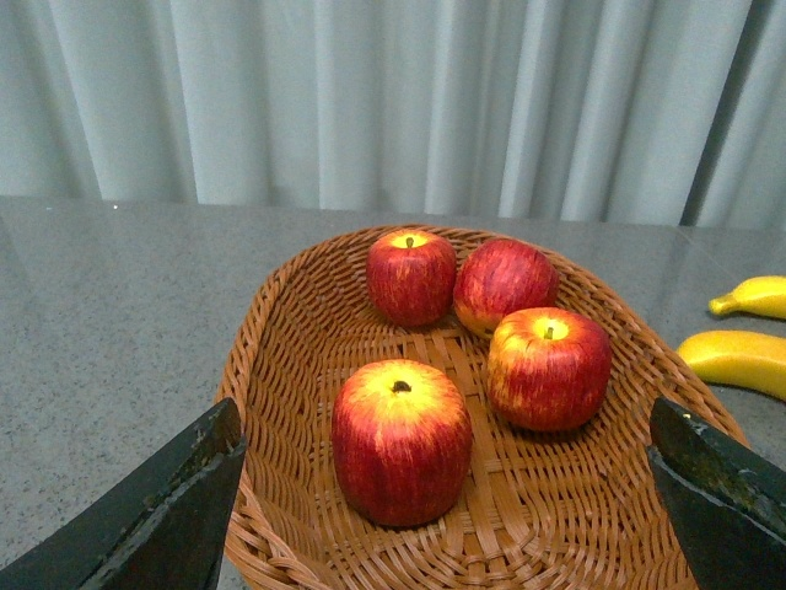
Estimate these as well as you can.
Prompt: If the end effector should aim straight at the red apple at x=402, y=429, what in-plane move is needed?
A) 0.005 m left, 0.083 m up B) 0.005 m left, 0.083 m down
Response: B)

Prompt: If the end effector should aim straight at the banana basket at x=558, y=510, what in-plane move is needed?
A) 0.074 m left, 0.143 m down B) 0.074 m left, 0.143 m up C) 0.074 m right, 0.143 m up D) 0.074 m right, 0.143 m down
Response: D)

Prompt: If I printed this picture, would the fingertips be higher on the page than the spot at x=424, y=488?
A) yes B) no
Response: A)

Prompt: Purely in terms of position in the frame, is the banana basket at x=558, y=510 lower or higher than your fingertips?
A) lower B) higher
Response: A)

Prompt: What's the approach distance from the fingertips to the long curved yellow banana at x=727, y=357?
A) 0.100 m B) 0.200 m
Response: B)

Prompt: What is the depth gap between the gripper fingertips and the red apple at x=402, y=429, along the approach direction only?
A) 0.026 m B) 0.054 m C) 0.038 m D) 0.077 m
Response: D)

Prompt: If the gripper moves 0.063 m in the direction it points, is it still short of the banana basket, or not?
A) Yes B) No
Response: A)

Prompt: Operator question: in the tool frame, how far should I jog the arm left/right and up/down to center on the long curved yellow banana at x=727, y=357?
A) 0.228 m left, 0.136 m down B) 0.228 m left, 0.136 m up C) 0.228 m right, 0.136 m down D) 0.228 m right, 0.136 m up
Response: C)

